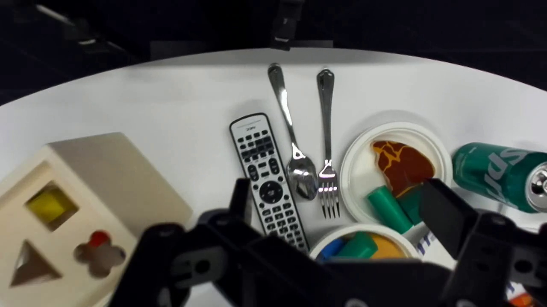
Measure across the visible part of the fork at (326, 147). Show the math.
Physical size: about 20.0 cm
Opposite edges: (323, 69), (329, 218)
Apparent size = sqrt((329 - 323)^2 + (218 - 69)^2) = 149 px
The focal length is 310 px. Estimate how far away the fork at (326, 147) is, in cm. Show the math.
Depth = focal length * physical size / apparent size = 310 * 20.0 / 149 = 41.6 cm
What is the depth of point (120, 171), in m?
0.324
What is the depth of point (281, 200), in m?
0.401
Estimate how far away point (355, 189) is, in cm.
42.6
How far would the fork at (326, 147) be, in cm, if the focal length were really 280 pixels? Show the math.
Depth = focal length * physical size / apparent size = 280 * 20.0 / 149 = 37.6 cm
